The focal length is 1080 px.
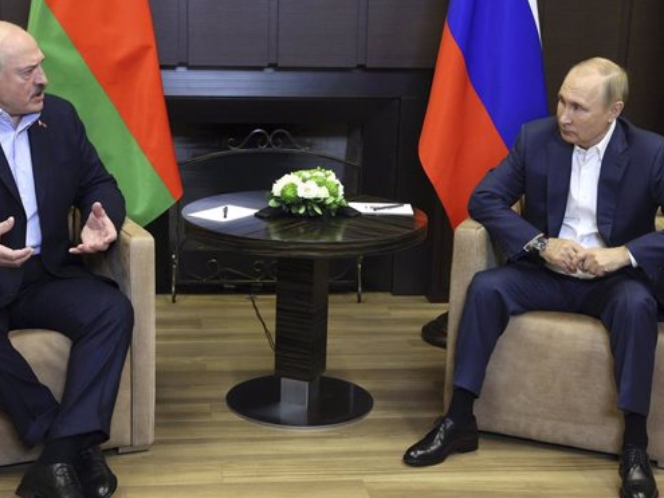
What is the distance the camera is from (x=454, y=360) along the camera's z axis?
316cm

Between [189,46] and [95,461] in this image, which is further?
[189,46]

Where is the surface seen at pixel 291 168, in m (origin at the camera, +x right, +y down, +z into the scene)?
(-0.18, -0.35, 4.68)

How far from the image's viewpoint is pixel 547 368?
3036mm

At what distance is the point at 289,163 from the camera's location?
4.67 meters

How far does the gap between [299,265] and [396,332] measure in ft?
3.57

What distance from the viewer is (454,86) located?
379cm

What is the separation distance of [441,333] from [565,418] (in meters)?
1.09

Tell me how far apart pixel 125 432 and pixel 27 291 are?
47 centimetres

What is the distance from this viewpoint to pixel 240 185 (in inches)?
184

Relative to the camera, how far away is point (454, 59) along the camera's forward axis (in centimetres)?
379

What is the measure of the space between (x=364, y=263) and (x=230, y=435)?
1.75 m

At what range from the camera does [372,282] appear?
4.81 m

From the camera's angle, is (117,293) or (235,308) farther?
(235,308)

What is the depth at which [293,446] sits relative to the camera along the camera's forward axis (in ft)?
10.2

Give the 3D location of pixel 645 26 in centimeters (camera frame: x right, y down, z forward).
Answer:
(130, -92, 453)

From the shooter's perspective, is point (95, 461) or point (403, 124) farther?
point (403, 124)

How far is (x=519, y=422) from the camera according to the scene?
10.2 ft

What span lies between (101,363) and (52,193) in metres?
0.52

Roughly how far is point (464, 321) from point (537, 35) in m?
1.27

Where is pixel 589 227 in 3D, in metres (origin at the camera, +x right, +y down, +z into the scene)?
(0.75, -0.06, 3.16)
